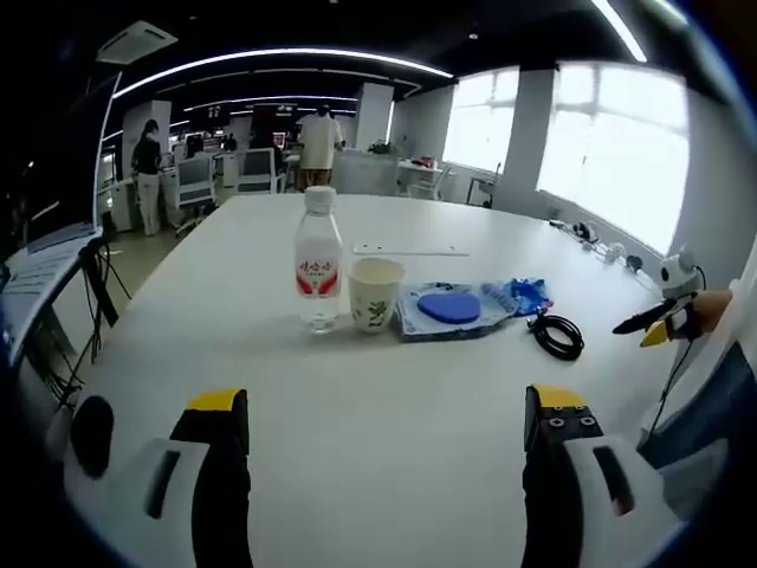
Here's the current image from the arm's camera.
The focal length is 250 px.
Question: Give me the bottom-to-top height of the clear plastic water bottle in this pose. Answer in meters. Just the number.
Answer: 0.171

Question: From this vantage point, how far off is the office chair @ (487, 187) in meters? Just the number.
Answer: 2.783

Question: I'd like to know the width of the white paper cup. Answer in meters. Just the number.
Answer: 0.057

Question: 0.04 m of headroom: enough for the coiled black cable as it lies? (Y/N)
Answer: Y

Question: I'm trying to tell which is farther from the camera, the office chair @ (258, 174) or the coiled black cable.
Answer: office chair

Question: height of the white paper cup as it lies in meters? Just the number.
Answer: 0.081

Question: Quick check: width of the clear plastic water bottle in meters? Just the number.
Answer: 0.047

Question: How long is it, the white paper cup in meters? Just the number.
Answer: 0.097

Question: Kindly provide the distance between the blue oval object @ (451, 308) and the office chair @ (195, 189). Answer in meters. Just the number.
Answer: 2.927

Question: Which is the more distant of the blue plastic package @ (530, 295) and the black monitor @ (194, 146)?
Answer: black monitor

